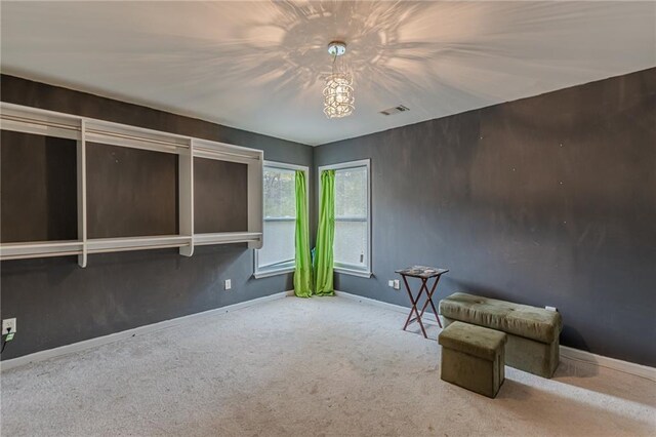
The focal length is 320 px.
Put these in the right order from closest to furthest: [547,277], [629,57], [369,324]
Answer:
[629,57]
[547,277]
[369,324]

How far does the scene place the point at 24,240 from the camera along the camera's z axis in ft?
9.13

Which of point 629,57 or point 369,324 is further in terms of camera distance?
point 369,324

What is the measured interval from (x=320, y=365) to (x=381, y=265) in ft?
6.55

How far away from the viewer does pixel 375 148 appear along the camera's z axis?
178 inches

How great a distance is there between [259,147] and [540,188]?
11.5ft

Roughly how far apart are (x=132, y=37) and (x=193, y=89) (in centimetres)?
90

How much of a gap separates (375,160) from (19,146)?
150 inches

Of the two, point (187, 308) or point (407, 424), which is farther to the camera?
point (187, 308)

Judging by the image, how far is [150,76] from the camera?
2.72 meters

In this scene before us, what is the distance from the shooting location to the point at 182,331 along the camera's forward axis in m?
3.55

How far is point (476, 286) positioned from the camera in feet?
11.6

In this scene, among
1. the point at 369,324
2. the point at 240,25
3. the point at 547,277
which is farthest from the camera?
the point at 369,324

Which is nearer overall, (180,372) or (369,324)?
(180,372)

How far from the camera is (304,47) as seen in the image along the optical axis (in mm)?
2234

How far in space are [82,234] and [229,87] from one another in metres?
1.89

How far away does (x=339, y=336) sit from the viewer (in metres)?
3.42

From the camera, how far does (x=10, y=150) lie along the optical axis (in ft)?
8.92

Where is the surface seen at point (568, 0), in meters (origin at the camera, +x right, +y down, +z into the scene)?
(1.32, -1.20, 1.73)

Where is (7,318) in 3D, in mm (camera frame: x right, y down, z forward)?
(-2760, 861, 2721)

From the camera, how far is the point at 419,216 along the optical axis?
13.3 feet

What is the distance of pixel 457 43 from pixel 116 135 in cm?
317

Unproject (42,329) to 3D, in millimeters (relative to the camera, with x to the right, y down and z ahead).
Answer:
(-2606, 1015, 2883)
